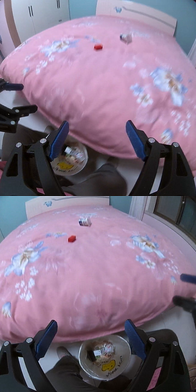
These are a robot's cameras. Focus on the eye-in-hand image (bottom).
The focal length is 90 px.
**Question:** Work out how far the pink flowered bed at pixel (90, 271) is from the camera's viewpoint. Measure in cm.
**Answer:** 24.9 cm.

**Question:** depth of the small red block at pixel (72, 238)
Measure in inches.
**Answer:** 13.3 in.

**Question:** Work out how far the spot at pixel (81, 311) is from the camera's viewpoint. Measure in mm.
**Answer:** 217 mm.

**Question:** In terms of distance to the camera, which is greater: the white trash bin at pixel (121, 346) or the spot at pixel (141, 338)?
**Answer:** The white trash bin at pixel (121, 346).

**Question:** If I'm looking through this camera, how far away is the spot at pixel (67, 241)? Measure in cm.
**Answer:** 34.6 cm.

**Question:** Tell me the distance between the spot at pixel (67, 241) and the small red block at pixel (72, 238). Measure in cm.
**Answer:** 2.3 cm.

